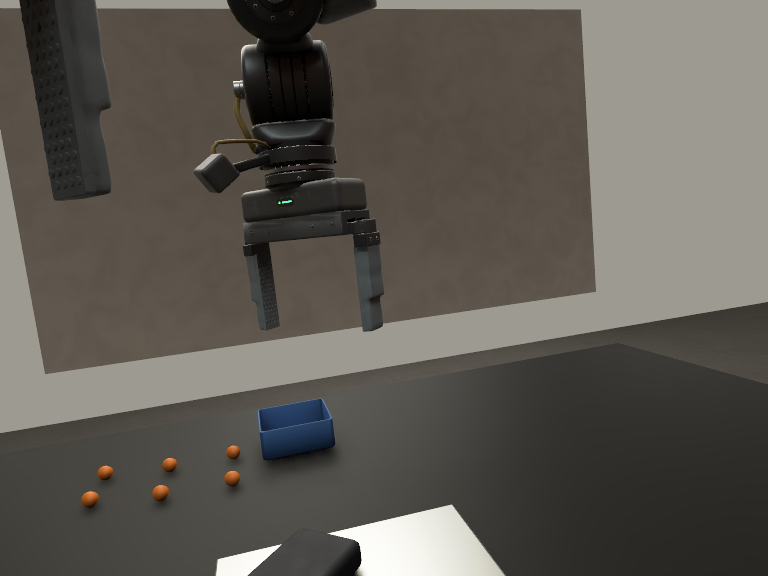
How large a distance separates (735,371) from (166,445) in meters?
3.674

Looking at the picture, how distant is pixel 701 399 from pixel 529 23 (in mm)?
6666

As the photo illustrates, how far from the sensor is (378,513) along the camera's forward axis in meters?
0.669

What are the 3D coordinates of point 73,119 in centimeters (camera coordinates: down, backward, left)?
(-5.4, -17.1, 10.0)

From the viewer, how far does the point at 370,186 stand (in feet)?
20.260

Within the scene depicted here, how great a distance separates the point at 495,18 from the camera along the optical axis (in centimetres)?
638.6

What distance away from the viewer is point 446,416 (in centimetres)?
97.2

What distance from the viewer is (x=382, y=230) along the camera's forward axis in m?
6.260

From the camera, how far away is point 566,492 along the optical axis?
0.673 meters

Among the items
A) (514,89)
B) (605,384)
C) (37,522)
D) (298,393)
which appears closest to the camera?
(37,522)

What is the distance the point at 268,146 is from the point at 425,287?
6041 millimetres

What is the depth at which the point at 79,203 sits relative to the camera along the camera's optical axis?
5.413 metres

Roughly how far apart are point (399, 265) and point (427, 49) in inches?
100.32

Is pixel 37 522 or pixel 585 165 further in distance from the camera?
pixel 585 165

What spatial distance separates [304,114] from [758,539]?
618 millimetres

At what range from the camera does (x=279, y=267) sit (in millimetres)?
5989

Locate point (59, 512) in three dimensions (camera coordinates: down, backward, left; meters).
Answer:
(0.321, -0.757, 0.463)

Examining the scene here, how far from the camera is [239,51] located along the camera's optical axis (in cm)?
567.7

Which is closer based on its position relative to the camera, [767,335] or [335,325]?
[767,335]

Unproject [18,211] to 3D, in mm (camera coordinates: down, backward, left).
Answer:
(-762, -5280, 3642)

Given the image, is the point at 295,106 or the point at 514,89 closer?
the point at 295,106

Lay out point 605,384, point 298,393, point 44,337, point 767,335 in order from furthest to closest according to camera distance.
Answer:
point 44,337
point 767,335
point 298,393
point 605,384

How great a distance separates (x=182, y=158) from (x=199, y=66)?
981 mm
